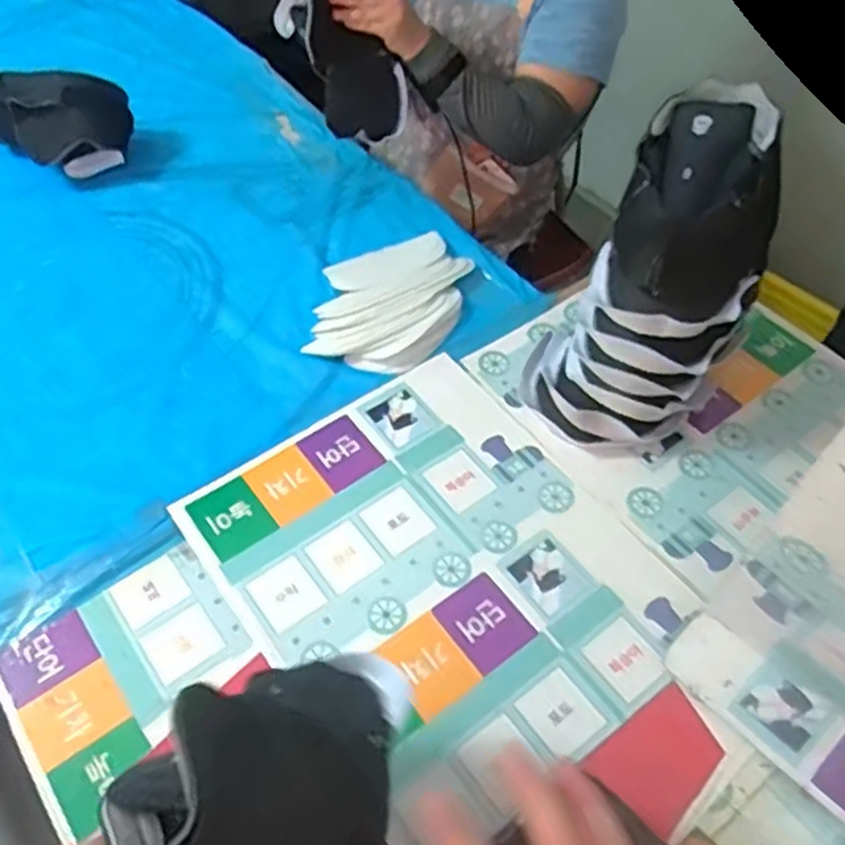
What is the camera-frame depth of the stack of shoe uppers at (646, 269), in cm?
87.2
